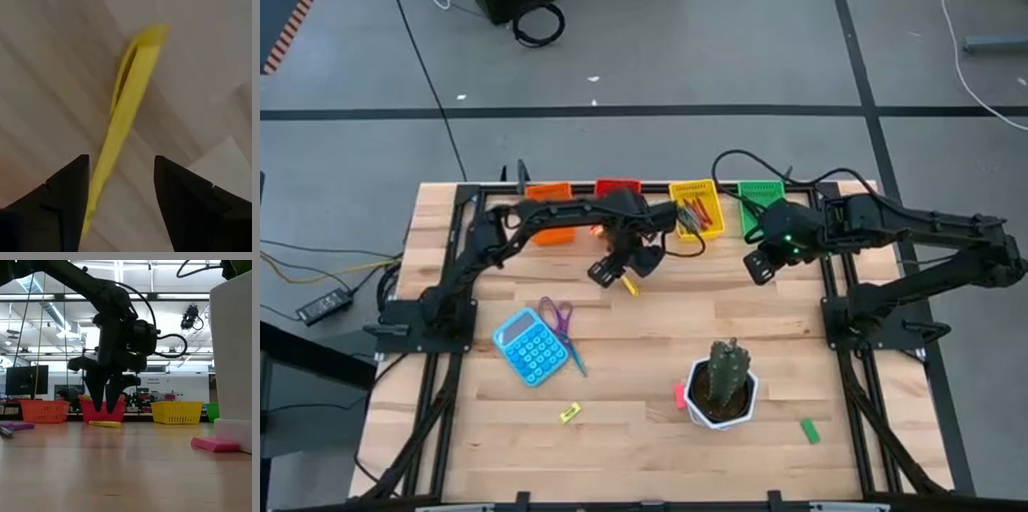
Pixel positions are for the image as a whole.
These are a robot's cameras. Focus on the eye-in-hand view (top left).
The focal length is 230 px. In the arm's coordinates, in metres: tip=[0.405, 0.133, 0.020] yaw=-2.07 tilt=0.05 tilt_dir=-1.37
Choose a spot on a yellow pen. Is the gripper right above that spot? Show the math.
Yellow pen: at (126, 112)
Where the gripper would land: (120, 145)
Error right in the picture ≈ 0.002 m
Error up in the picture ≈ 0.021 m
Picture right, in the arm's axes = (cos(yaw), sin(yaw)) = (cos(-2.07), sin(-2.07)) = (-0.479, -0.878)
Picture up, in the arm's axes = (-sin(yaw), cos(yaw)) = (0.878, -0.479)
Move = error right * picture right + error up * picture up = 0.002 * (-0.479, -0.878) + 0.021 * (0.878, -0.479) = (0.017, -0.012) m
Goal = tip + move = (0.405, 0.133) + (0.017, -0.012) = (0.422, 0.121) m
Distance to move = sqrt(0.017^2 + (-0.012)^2) = 0.021 m
Lined up (within 0.02 m)? 0.021 >= 0.02, so no
